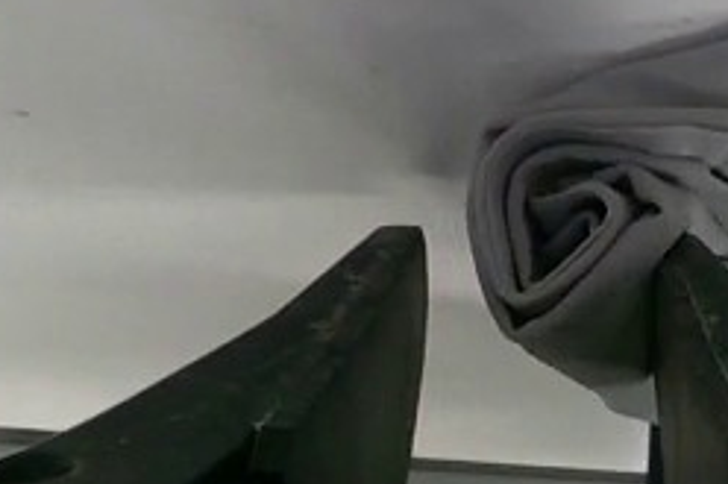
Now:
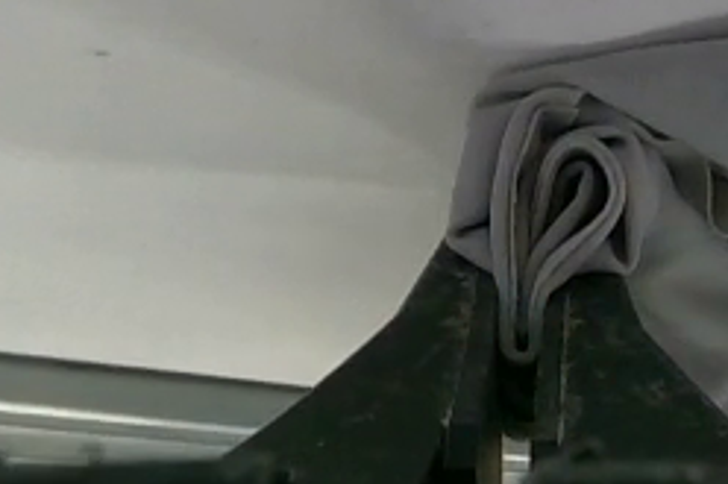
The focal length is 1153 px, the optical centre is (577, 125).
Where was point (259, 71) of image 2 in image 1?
[168, 125]
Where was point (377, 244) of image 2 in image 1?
hidden
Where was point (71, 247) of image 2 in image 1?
[7, 310]
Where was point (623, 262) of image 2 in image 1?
moved
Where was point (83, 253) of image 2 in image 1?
[19, 315]
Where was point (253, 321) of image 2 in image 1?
hidden
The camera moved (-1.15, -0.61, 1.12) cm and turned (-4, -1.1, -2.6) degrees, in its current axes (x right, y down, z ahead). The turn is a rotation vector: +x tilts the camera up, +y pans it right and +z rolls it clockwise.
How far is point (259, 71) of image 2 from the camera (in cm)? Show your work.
Match in image 1: (168, 125)
Lens distortion: small
Corrected for the turn = (168, 125) rotated by (4, 1.1, 2.6) degrees = (194, 27)
Disparity in x = 194 - 259 = -65 px
Pixels from centre = 194 - 577 = -383 px
Depth = (focal length · move right - pixels from centre · move ahead) / disparity = (1153 · (-1.15) - (-383) · 1.12) / (-65) = (-1325.95 - (-428.96)) / (-65) = -896.99 / (-65) = 13.8 cm
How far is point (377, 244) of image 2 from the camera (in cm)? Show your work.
Match in image 1: hidden, so can't triangulate
Depth by eye ≈ 17.6 cm
